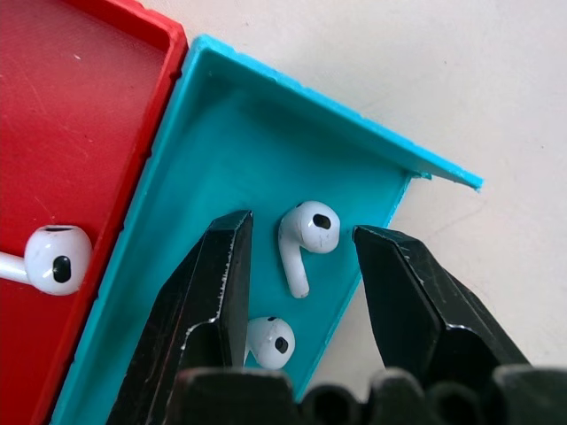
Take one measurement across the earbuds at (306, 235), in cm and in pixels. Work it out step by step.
Actual size ≈ 2.5 cm
Edge pixels: (284, 273), (325, 205)
Size in pixels = √((325 − 284)² + (273 − 205)²) = 79 px
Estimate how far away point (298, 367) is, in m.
0.12
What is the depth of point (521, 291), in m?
0.13
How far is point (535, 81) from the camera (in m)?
0.12
